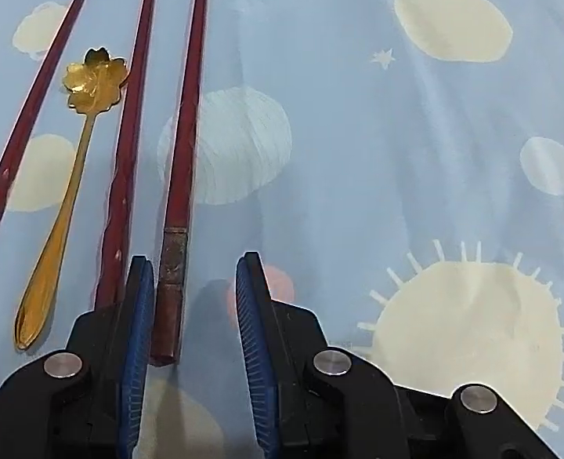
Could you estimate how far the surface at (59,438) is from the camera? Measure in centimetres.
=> I'd estimate 6.5cm.
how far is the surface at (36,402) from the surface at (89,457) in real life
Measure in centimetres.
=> My estimate is 1.2cm.
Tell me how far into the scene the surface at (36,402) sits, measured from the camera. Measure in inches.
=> About 2.6in from the camera.
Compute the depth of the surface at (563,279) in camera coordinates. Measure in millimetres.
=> It's about 133mm away.
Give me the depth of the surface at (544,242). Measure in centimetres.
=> Maybe 13.9cm.
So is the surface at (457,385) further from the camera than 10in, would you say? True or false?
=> False
